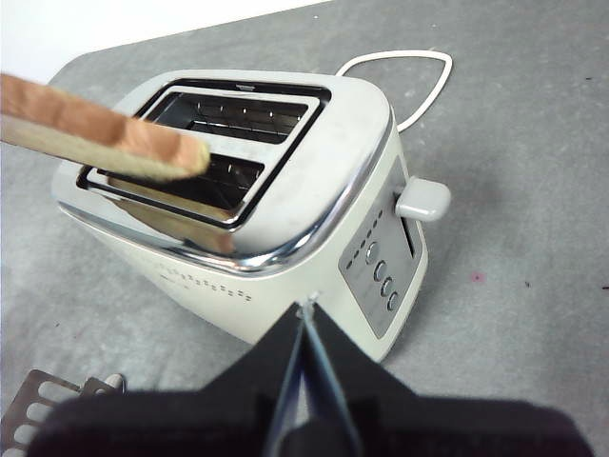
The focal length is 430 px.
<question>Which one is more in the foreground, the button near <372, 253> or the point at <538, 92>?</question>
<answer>button near <372, 253></answer>
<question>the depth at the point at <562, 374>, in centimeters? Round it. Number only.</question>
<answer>30</answer>
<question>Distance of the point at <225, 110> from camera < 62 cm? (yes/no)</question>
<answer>yes</answer>
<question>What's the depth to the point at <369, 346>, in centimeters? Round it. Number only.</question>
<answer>30</answer>
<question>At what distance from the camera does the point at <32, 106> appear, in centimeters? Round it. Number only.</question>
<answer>19</answer>
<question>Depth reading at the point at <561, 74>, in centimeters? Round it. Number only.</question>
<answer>46</answer>
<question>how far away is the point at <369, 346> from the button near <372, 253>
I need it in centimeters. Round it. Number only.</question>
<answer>8</answer>
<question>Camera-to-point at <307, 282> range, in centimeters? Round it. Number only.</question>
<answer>23</answer>
